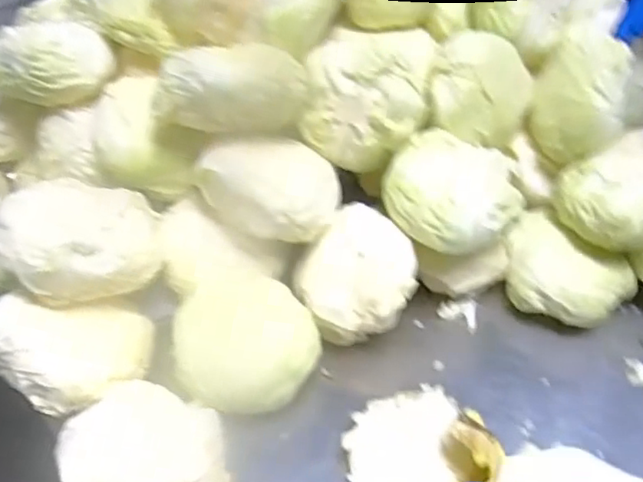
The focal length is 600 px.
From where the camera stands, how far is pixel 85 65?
0.71 metres

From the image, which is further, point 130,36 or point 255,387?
point 130,36

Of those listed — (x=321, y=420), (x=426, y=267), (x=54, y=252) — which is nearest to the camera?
(x=54, y=252)

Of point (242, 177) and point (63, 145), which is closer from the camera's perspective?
point (242, 177)

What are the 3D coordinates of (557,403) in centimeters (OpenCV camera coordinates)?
(25.4, 17.5, 64.6)

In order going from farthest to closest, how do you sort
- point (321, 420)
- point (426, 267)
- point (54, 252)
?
1. point (426, 267)
2. point (321, 420)
3. point (54, 252)

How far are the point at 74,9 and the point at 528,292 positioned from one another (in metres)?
0.63

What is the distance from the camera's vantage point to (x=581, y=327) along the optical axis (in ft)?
2.23

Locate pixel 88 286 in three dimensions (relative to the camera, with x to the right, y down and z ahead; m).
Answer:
(-0.223, 0.044, 0.574)

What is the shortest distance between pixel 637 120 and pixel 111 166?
26.13 inches

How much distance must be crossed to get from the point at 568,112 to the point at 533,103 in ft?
0.17

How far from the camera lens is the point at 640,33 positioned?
2.317ft

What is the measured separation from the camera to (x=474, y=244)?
65.0cm

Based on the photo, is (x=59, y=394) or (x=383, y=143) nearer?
(x=59, y=394)

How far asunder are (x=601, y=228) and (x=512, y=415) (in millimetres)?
221

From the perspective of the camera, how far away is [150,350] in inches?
26.00

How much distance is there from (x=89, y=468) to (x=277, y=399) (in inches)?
7.31

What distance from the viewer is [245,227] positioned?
64.4 cm

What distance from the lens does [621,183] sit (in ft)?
2.08

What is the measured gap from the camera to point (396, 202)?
2.124 ft

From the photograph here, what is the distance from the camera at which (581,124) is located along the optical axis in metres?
0.68

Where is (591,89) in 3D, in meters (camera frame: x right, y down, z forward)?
(0.300, -0.168, 0.666)

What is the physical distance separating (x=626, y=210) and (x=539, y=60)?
231 mm
